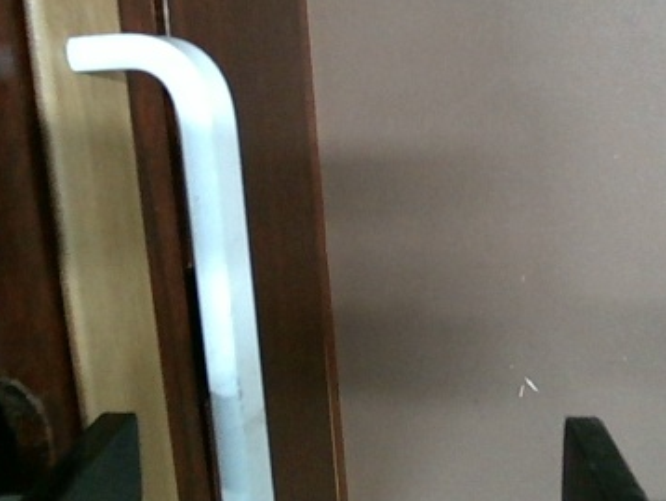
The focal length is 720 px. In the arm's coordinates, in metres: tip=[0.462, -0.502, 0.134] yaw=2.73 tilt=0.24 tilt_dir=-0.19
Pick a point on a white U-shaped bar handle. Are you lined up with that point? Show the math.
White U-shaped bar handle: pixel (198, 90)
Spot straight below the gripper: (453, 283)
Gap right in the picture ≈ -0.027 m
Gap up in the picture ≈ 0.083 m
Picture right, in the arm's axes = (cos(yaw), sin(yaw)) = (cos(2.73), sin(2.73)) = (-0.916, 0.400)
Picture up, in the arm's axes = (-sin(yaw), cos(yaw)) = (-0.400, -0.916)
Move = gap right × picture right + gap up × picture up = -0.027 × (-0.916, 0.400) + 0.083 × (-0.400, -0.916) = (-0.008, -0.087) m
Target = tip + move = (0.462, -0.502) + (-0.008, -0.087) = (0.454, -0.589) m
Length of the move = √((-0.008)² + (-0.087)²) = 0.087 m
Lined up (within 0.02 m)? 0.087 ≥ 0.02, so no
